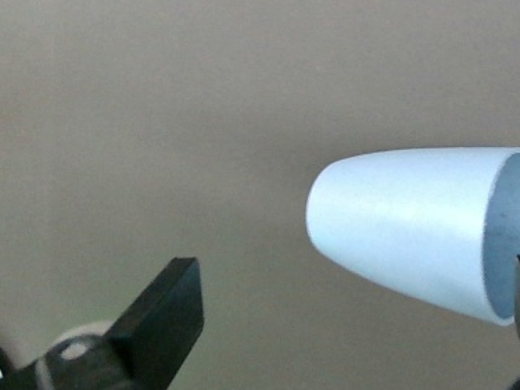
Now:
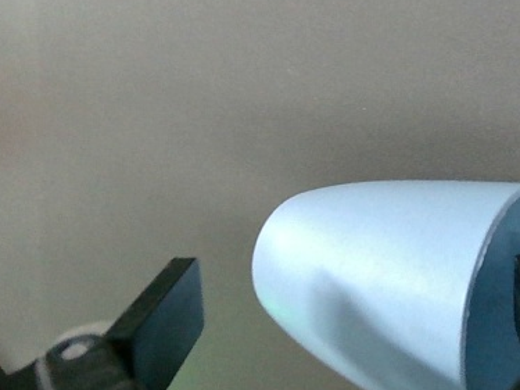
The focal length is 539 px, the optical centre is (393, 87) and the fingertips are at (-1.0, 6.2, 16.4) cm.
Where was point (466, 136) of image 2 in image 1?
[466, 115]
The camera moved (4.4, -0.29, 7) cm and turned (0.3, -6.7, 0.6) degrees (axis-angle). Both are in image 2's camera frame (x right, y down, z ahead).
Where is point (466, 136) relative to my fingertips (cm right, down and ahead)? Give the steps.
Match in image 1: (466, 115)
Lens distortion: small
With the camera's turn undone = (466, 115) rotated by (-0.3, 6.7, -0.6) degrees = (532, 117)
Shift in x = 532 - 466 = 66 px
Pixels from centre = 532 - 393 = 139 px
Depth = (focal length · move right - pixels from centre · move ahead) / shift = (539 · 4.4 - 139 · 7) / 66 = (2371.6 - 973) / 66 = 1398.6 / 66 = 21.2 cm
Right of the camera = (x - centre x) · depth / focal length = (466 - 393) · 21.2 / 539 = 2.9 cm
Down from the camera = (y - centre y) · depth / focal length = (136 - 87) · 21.2 / 539 = 1.9 cm
From the fingertips = (right, down, depth) - fingertips = (2.9, 1.9, 21.2) - (-1.0, 6.2, 16.4) = (3.9, -4.3, 4.8) cm
Between the fingers? no
